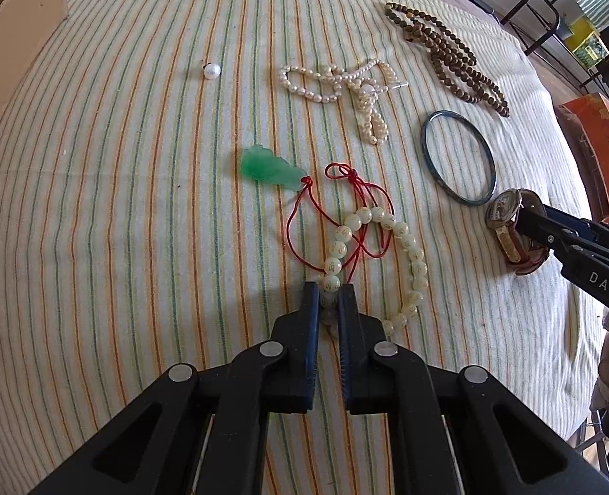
I'm wondering how far the spot at column 475, row 223 is from the spot at column 365, row 358. Answer in meters. Format: JSON -> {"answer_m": 0.13}
depth from camera for the striped cloth at column 135, row 203
Answer in meters. Format: JSON -> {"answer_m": 0.11}
Estimate the camera's range to the spot at column 487, row 107. Answer in meters. Format: JSON -> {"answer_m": 0.20}
please estimate depth for the spot at column 365, row 358
Answer in meters. Format: JSON -> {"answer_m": 0.08}
Estimate the distance between the camera and the loose pearl at column 212, row 70. Answer in meters. Format: JSON -> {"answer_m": 0.13}
